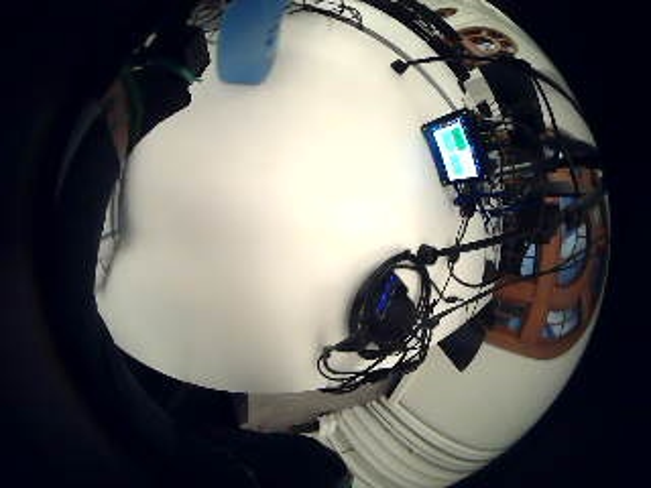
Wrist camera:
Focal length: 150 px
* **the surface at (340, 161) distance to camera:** 7.3 inches
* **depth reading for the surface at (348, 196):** 7.4 inches
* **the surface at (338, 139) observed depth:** 7.3 inches
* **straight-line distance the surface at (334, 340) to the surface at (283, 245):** 5.5 inches
